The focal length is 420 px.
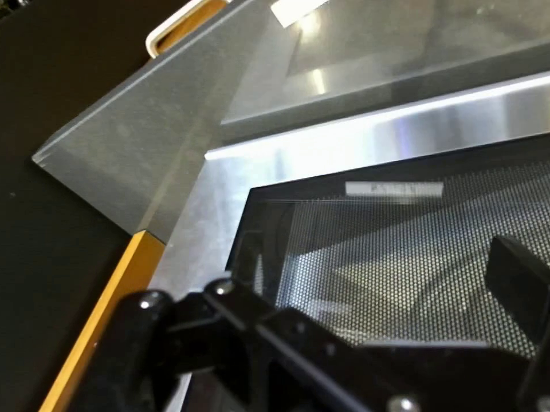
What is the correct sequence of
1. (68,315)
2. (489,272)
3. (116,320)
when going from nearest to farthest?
(116,320), (489,272), (68,315)

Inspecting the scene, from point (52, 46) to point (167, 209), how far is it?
0.227 m

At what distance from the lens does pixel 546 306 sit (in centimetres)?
12.1

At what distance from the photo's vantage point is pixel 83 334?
381 mm

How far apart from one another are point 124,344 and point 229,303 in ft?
0.087

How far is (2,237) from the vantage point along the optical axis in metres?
0.377

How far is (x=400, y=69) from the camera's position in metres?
0.267

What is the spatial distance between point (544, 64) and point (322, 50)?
0.135 metres

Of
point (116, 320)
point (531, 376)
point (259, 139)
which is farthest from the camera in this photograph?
point (259, 139)

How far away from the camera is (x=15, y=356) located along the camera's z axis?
1.173ft

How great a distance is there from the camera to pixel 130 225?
0.451 m

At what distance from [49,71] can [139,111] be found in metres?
0.189

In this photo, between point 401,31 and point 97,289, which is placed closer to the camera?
point 401,31

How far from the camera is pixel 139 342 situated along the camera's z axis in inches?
3.65

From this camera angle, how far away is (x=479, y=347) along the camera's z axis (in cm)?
9.4

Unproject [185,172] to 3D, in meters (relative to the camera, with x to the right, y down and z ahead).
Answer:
(-0.078, -0.029, 0.374)

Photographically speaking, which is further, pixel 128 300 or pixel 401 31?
pixel 401 31

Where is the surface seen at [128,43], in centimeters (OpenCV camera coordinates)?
(-19.0, -21.3, 56.3)

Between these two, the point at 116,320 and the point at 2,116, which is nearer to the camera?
the point at 116,320

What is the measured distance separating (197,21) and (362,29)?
21.2cm

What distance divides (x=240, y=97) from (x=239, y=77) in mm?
16

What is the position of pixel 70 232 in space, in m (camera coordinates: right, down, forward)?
(-0.198, 0.026, 0.422)

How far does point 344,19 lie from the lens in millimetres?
251
